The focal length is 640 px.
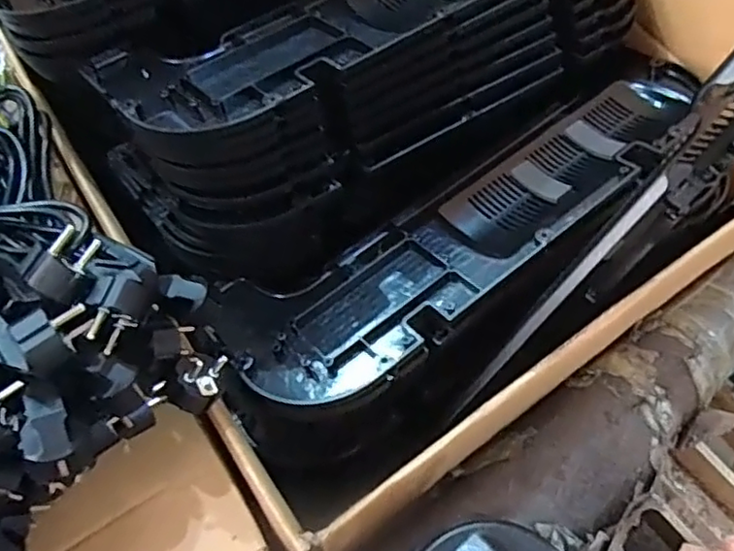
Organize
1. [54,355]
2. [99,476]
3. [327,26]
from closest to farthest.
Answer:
[54,355], [99,476], [327,26]

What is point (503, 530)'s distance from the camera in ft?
1.495

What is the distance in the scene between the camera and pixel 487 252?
0.509 meters

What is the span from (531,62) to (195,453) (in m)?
0.420

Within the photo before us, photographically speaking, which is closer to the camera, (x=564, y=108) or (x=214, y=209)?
(x=214, y=209)

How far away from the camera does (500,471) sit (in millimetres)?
534

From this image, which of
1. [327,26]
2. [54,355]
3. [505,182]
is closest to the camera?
[54,355]

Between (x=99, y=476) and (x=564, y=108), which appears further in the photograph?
(x=564, y=108)

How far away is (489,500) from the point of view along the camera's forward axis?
51.6 centimetres

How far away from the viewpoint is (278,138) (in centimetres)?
45.7

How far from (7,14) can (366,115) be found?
288mm

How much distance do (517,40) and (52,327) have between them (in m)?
0.421

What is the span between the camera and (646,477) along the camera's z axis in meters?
0.547

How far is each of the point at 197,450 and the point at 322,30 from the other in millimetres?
340

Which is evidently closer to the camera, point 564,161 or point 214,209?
point 214,209

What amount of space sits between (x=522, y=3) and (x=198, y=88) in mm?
278

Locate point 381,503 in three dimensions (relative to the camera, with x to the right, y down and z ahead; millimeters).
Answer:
(10, 159, 443)

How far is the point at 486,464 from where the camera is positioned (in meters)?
0.547

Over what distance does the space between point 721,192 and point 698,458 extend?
14.19 inches

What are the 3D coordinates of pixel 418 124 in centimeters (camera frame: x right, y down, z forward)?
(4.2, -12.3, 52.0)

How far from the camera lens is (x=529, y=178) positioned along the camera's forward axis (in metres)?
0.559

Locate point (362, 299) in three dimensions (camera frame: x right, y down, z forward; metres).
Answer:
(-0.003, 0.019, 0.500)

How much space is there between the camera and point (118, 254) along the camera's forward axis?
419 mm
